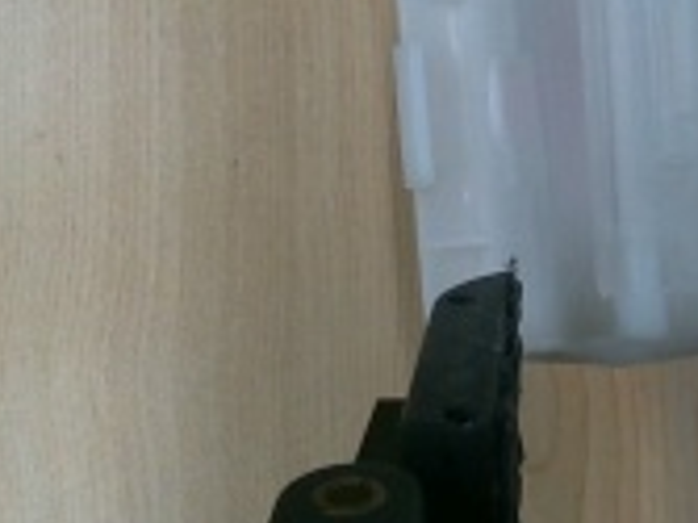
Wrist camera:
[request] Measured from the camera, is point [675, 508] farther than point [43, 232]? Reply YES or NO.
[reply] NO
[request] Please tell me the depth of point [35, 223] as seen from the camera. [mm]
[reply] 195
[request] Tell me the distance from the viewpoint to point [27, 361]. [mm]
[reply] 195
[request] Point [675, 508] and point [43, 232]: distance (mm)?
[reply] 135
